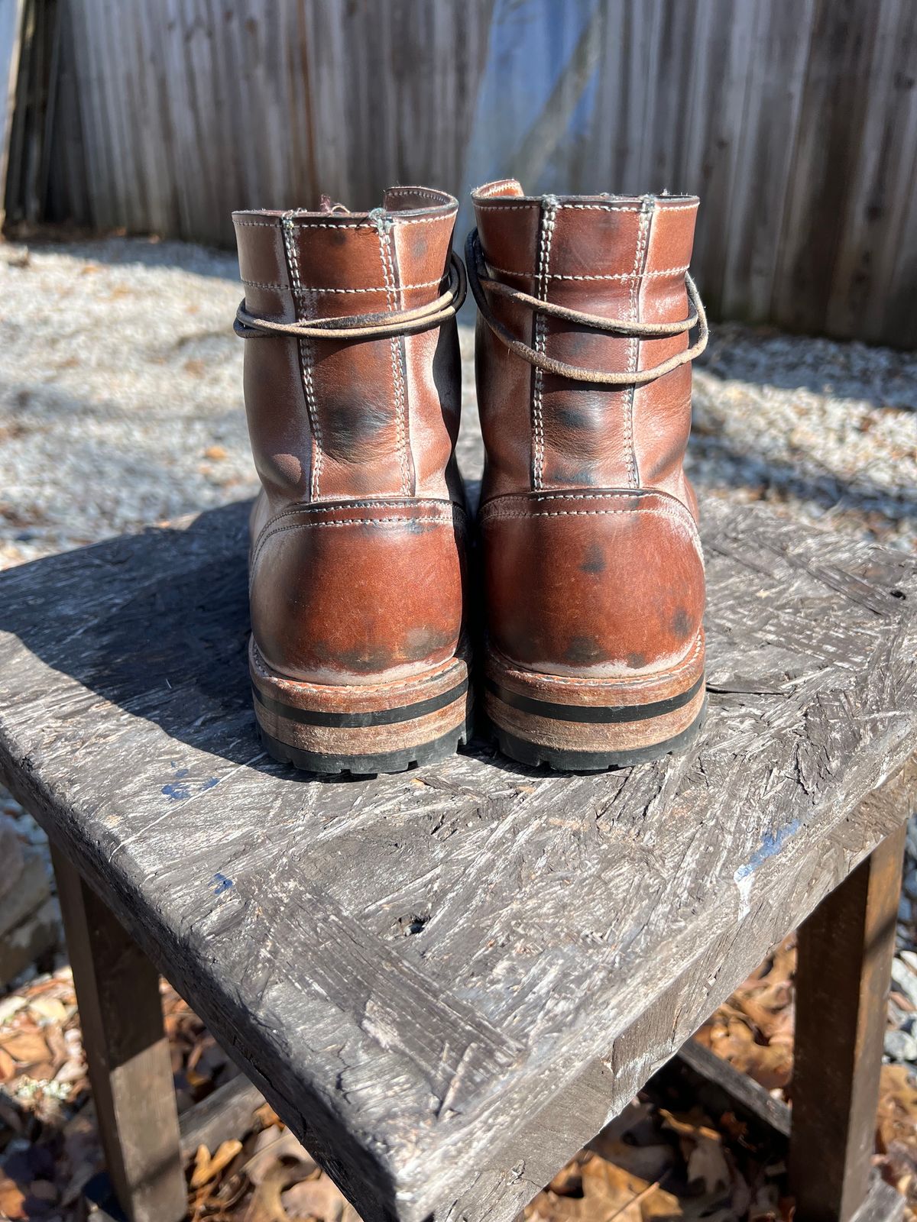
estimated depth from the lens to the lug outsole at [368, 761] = 0.505 m.
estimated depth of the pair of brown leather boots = 0.499 m.
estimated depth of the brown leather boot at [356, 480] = 0.496 m.
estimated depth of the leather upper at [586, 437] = 0.496 m.
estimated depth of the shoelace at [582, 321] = 0.483 m.
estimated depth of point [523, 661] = 0.503 m.
